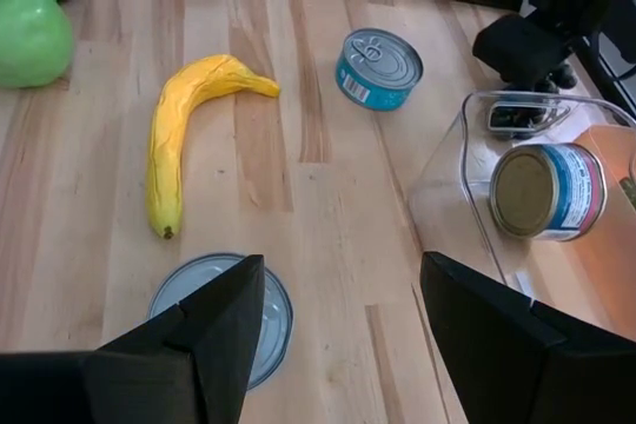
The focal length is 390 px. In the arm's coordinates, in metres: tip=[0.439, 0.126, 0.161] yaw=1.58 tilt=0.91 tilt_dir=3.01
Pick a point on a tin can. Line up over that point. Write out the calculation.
Tin can: at (278, 322)
Going straight down, the gripper lands at: (284, 367)
Gap right in the image ≈ -0.008 m
Gap up in the image ≈ 0.021 m
Image right, in the arm's axes = (cos(yaw), sin(yaw)) = (cos(1.58), sin(1.58)) = (-0.009, 1.000)
Image up, in the arm's axes = (-sin(yaw), cos(yaw)) = (-1.000, -0.009)
Move = gap right * image right + gap up * image up = -0.008 * (-0.009, 1.000) + 0.021 * (-1.000, -0.009) = (-0.021, -0.008) m
Goal = tip + move = (0.439, 0.126) + (-0.021, -0.008) = (0.418, 0.118) m
Distance to move = sqrt((-0.021)^2 + (-0.008)^2) = 0.022 m
Lined up before moving (within 0.02 m)? 0.022 >= 0.02, so no
